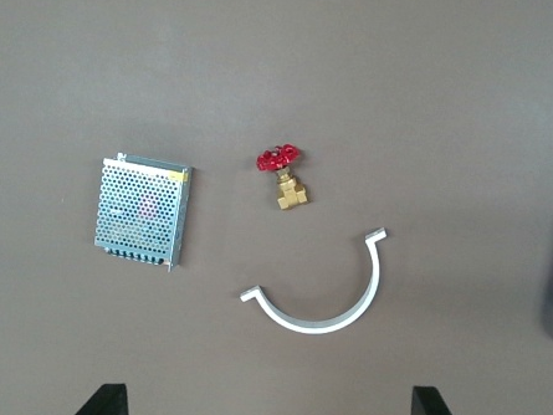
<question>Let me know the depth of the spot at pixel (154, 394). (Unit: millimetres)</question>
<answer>About 662 millimetres from the camera.</answer>
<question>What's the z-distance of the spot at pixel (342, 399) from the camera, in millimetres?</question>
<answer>It's 633 millimetres away.</answer>
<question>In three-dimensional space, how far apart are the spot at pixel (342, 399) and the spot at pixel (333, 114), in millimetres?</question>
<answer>I get 374 millimetres.</answer>
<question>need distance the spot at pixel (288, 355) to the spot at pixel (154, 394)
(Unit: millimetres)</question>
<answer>Just about 197 millimetres.</answer>
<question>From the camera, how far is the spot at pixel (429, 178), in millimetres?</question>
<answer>Somewhere near 585 millimetres.</answer>
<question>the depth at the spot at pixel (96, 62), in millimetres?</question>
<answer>Roughly 614 millimetres.</answer>
